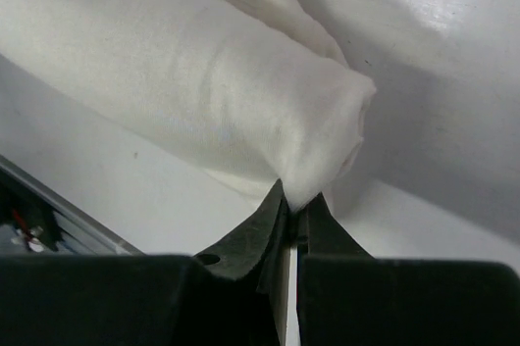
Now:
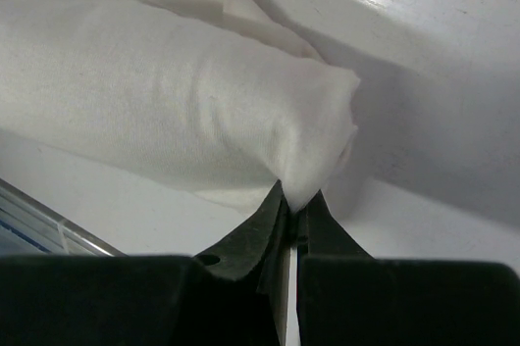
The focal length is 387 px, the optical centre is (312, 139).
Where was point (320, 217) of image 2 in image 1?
on the gripper
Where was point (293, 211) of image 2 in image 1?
on the gripper
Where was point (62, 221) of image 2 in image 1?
[120, 241]
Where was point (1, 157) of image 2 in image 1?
[70, 179]
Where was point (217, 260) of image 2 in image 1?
on the gripper
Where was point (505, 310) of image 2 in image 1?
on the gripper
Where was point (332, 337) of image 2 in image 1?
on the gripper
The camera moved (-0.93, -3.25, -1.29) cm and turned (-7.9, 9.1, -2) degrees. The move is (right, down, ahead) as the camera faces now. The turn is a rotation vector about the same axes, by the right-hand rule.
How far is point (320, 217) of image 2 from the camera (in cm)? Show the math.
In image 1: it moves with the camera, so can't triangulate
Depth: about 10.2 cm
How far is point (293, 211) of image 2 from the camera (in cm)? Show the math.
In image 1: it moves with the camera, so can't triangulate
Depth: about 11.1 cm
